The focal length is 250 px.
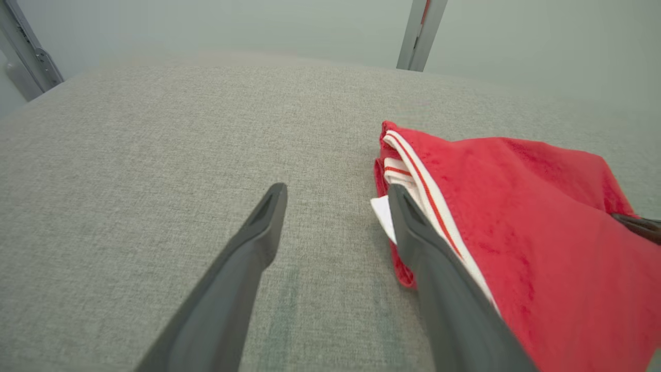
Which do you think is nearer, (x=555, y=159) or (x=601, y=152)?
(x=555, y=159)

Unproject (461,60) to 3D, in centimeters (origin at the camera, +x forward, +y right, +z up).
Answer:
(64.7, 33.6, 30.0)

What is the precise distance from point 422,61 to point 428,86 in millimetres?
385

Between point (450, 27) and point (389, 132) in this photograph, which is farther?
point (450, 27)

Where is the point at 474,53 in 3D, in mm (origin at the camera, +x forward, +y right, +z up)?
(635, 363, 313)

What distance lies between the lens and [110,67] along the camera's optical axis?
302mm

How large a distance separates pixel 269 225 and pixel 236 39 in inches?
26.68

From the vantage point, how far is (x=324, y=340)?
0.401ft

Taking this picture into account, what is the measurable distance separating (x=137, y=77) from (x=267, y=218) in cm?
31.6

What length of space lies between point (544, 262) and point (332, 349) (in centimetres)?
12.9

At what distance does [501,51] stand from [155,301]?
81.8cm

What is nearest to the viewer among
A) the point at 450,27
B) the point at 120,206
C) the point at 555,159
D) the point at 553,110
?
the point at 120,206

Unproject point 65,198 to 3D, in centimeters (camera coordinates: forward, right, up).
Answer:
(15.7, -17.8, -1.5)

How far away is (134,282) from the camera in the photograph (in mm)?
128

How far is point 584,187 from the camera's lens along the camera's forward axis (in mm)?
195

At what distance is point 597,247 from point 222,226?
0.244 m

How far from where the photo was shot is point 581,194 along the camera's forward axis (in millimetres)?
193

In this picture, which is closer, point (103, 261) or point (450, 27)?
point (103, 261)

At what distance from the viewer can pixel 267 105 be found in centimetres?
25.3

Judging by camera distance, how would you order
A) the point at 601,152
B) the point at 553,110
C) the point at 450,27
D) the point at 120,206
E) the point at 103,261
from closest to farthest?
the point at 103,261
the point at 120,206
the point at 601,152
the point at 553,110
the point at 450,27

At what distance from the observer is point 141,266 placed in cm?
13.4

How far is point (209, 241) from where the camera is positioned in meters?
0.148

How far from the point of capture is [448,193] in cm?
16.2
